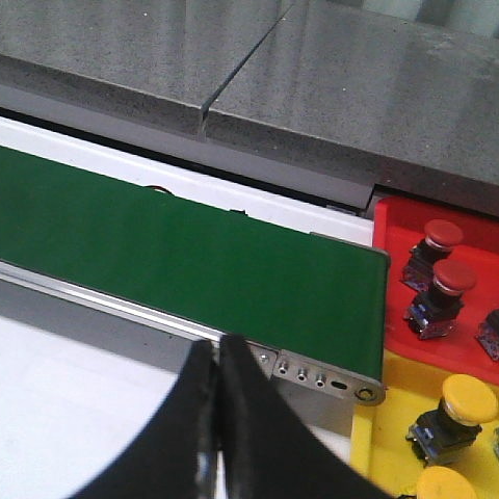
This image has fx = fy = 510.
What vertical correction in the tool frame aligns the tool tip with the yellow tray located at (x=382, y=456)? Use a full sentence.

In the wrist camera image, the vertical offset of the yellow tray from the gripper's pointing line is 9.0 in down.

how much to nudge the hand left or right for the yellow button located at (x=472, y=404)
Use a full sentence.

Measured sideways from the fingers, the position of the yellow button located at (x=472, y=404) is 6.8 in to the right.

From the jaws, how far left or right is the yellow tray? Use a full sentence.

For the fingers to line up with the yellow tray, the hand should shift 4.9 in to the right.

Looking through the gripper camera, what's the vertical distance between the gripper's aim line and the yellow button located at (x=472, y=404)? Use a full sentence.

The up/down offset of the yellow button located at (x=472, y=404) from the tool axis, in the gripper frame, is 6.4 in down.

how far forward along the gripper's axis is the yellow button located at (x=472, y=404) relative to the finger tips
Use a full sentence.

Counting only the direction the gripper points, the yellow button located at (x=472, y=404) is ahead of the jaw tips by 7.7 in.

